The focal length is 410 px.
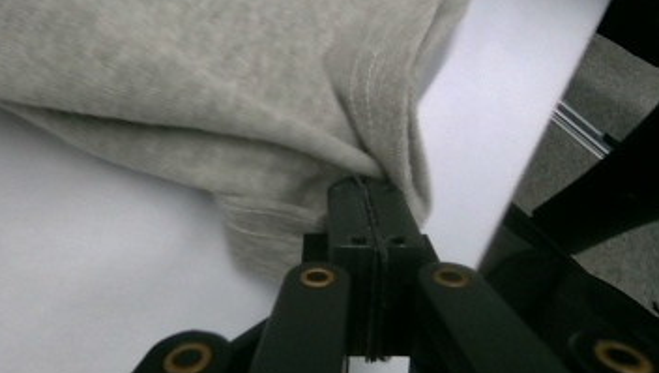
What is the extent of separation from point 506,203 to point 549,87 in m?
0.06

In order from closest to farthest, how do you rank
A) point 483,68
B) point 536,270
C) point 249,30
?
point 249,30, point 483,68, point 536,270

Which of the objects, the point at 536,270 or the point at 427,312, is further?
the point at 536,270

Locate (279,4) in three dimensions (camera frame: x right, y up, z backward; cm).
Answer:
(-1.6, 5.7, -12.7)

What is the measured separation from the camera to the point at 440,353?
64 millimetres

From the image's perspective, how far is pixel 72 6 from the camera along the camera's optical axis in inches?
3.57

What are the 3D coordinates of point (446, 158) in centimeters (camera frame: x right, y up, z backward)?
(4.1, 1.0, -14.4)

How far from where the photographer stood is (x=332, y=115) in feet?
0.38

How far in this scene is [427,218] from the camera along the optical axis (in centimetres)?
12.9

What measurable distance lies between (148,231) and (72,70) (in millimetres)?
42

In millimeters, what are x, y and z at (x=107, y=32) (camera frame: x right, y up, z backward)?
(-51, 35, -91)

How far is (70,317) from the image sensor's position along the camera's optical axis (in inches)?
3.65

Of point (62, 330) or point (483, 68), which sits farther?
point (483, 68)

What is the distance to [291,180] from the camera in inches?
3.97

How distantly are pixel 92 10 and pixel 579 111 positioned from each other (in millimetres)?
1218

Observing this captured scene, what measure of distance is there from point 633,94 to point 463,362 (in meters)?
1.43

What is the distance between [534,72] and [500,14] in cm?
3.1

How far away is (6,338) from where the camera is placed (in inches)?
3.46

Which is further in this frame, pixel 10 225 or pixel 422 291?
pixel 10 225

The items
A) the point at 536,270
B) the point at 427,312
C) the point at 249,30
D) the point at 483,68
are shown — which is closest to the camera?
the point at 427,312

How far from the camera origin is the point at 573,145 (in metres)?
1.07

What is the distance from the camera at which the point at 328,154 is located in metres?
0.10
